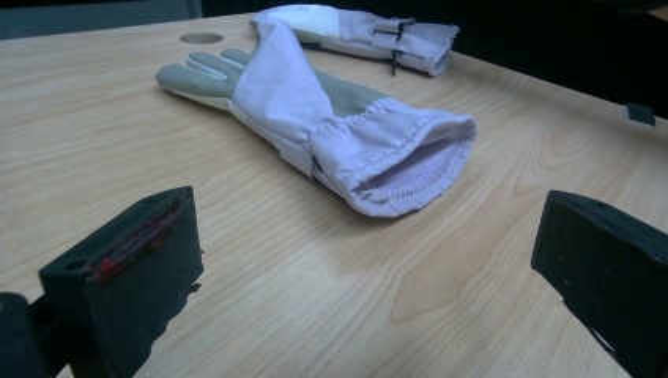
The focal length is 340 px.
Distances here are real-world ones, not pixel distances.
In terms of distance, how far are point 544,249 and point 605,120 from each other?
0.318 metres

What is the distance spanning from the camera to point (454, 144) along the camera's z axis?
220 mm

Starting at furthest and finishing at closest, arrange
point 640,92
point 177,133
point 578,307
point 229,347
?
point 640,92, point 177,133, point 229,347, point 578,307

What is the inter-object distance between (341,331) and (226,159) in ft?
0.443

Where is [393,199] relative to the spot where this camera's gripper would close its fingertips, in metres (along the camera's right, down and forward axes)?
(0.022, -0.002, 0.071)

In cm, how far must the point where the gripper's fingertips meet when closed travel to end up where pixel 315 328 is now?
5.5

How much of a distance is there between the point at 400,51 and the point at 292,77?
17.7 centimetres

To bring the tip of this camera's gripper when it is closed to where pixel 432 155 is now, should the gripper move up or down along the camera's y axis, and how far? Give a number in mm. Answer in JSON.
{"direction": "up", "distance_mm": 28}

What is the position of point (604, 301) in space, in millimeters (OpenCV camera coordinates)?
(54, 23, 68)

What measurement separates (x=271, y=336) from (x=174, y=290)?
0.067 m

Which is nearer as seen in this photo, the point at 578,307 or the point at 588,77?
the point at 578,307

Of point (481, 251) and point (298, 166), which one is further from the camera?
point (298, 166)

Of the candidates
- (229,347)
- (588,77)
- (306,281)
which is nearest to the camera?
(229,347)

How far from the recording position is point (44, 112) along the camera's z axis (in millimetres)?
249

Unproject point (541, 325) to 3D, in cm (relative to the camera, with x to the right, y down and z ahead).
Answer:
(8.8, 5.8, 14.5)

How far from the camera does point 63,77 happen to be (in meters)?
0.297

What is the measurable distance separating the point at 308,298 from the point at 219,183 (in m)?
0.093

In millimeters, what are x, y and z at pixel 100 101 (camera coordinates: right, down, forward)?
(-185, -70, 268)

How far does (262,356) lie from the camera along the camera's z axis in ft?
0.411

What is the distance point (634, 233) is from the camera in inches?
2.55

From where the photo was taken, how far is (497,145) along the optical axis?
26.6 centimetres

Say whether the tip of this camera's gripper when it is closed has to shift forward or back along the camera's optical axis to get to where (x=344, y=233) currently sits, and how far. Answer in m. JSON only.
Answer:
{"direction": "forward", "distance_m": 0.064}

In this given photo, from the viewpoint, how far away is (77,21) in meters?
1.301

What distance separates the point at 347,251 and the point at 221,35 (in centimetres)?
37.9

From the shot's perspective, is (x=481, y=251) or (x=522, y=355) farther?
(x=481, y=251)

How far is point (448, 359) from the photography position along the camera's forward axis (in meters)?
0.130

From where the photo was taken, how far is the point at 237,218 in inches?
7.10
